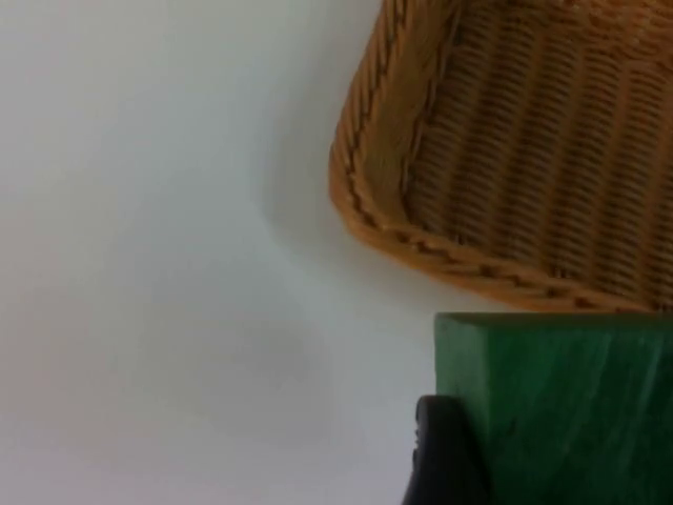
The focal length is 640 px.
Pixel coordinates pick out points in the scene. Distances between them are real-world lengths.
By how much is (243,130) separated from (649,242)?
0.202m

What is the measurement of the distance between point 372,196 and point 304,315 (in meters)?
0.075

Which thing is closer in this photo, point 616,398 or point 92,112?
point 616,398

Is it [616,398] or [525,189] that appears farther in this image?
[525,189]

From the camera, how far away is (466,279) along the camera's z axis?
0.239 meters

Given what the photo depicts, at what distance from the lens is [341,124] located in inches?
9.98

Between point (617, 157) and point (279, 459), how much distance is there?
217 millimetres

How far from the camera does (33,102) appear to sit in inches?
12.35

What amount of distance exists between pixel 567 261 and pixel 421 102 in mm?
102

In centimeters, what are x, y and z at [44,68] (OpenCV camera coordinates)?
(-14.5, -9.6, 31.9)

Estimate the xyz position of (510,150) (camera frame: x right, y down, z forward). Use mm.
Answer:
(83, -55, 316)

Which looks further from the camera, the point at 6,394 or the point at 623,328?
the point at 6,394

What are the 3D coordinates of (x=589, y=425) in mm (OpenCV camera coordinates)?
(36, 23, 94)

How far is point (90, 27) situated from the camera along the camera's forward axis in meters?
0.328

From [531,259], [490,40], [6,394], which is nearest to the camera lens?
[6,394]

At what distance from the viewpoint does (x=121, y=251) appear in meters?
0.296

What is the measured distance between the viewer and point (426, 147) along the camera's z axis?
31.2 centimetres

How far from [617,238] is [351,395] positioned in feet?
0.479

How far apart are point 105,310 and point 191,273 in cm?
4.1

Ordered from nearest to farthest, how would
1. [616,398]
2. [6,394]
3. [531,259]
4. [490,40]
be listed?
[616,398] → [6,394] → [531,259] → [490,40]

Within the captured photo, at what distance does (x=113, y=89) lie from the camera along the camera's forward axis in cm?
31.9

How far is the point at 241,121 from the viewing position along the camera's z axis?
1.051ft

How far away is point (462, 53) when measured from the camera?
1.079 feet
